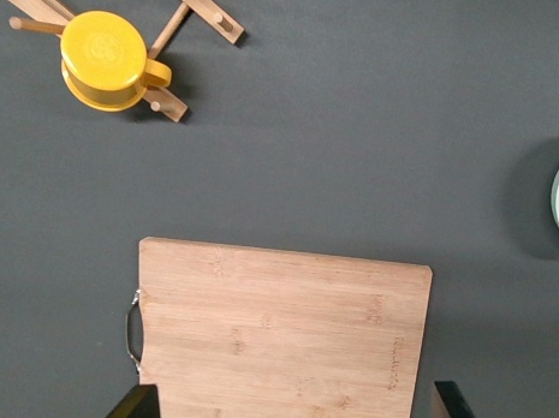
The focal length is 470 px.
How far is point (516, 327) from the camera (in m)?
0.542
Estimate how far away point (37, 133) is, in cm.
51.6
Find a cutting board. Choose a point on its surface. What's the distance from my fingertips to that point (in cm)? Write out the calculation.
Where the fingertips would meet: pixel (297, 412), depth ≈ 16.4 cm
Cutting board: pixel (273, 345), depth ≈ 54.7 cm
Ahead = object depth - fingertip depth = 54.7 - 16.4 = 38.3 cm
Right of the fingertips ≈ -5.2 cm
Down from the fingertips ≈ 6.5 cm
Total distance = √(ahead² + right² + down²) = √(38.3² + (-5.2)² + 6.5²) = 39.2 cm
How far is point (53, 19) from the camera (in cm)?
44.3
